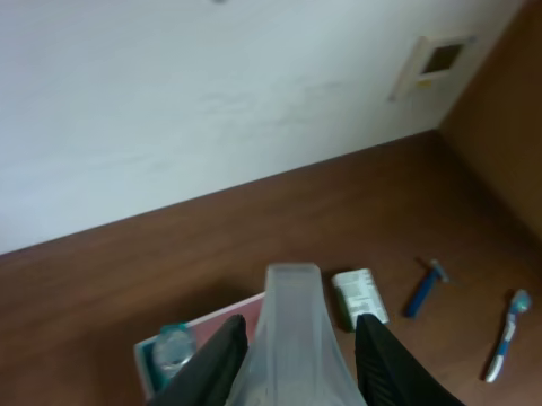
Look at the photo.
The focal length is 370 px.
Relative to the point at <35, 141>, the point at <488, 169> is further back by 34.7cm.
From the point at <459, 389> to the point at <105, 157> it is 57.2cm.
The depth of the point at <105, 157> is 47.3cm.
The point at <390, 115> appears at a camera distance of 70.3cm.
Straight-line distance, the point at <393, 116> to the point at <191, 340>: 56.4cm.
